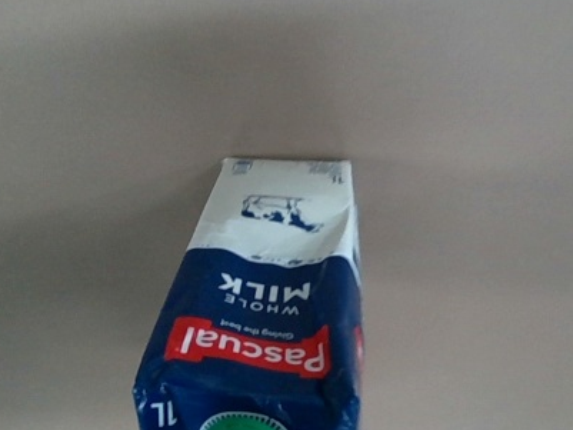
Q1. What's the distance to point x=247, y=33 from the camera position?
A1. That's 30.5 cm.

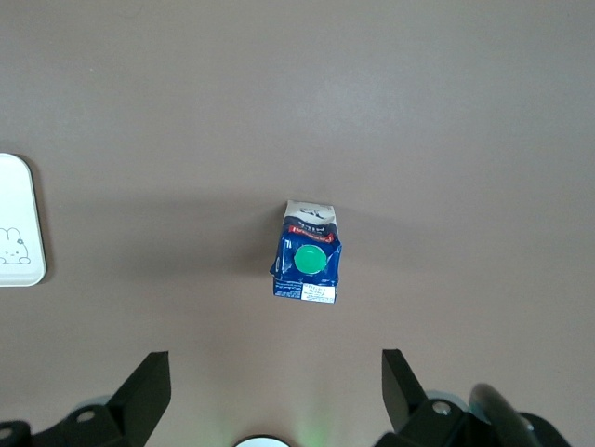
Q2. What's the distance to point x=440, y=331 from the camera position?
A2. That's 64.2 cm.

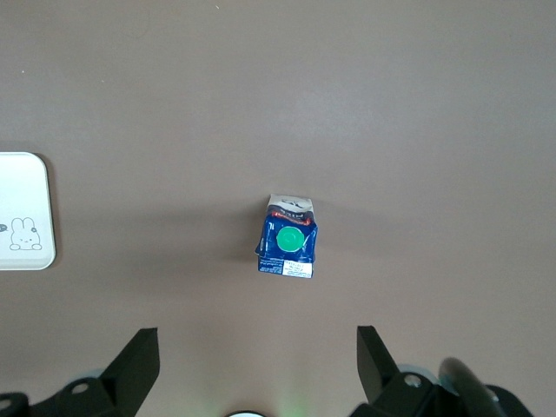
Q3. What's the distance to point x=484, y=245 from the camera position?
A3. That's 64.1 cm.

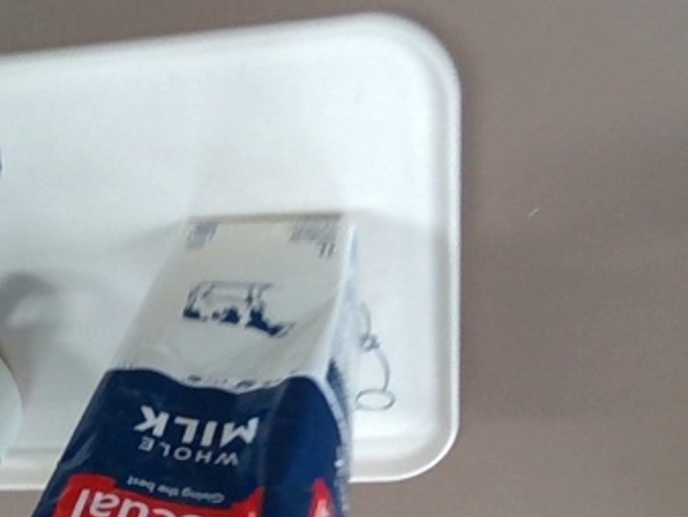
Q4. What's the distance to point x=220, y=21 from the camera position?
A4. That's 30.8 cm.

